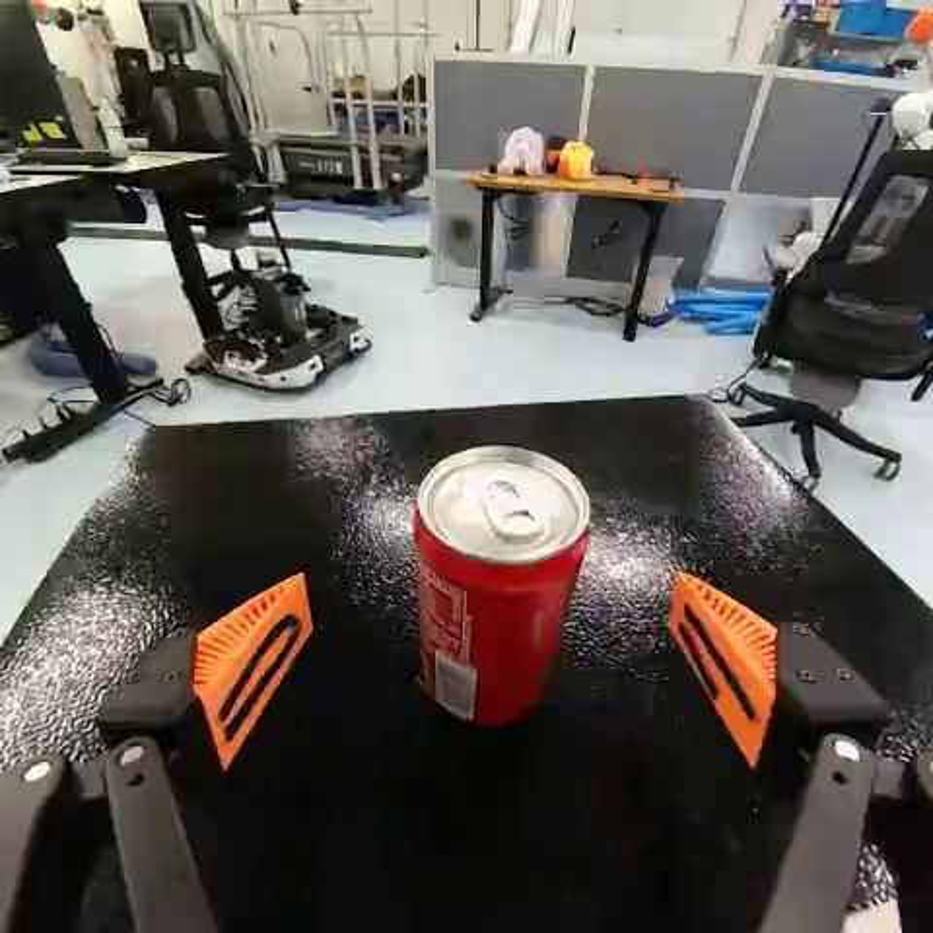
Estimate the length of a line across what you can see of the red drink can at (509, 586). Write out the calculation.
Physical size ≈ 5.1 cm
Opposite edges: (416, 586), (574, 586)
Apparent size = 574 − 416 = 158 px
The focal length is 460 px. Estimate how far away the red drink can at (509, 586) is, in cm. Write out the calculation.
Distance = focal length × physical size ÷ apparent size = 460 × 5.1 ÷ 158 = 14.8 cm
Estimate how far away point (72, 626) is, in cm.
21.7
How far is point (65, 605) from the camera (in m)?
0.227
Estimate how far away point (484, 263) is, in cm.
255.2
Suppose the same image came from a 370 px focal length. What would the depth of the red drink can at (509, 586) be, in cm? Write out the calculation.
Distance = focal length × physical size ÷ apparent size = 370 × 5.1 ÷ 158 = 11.9 cm
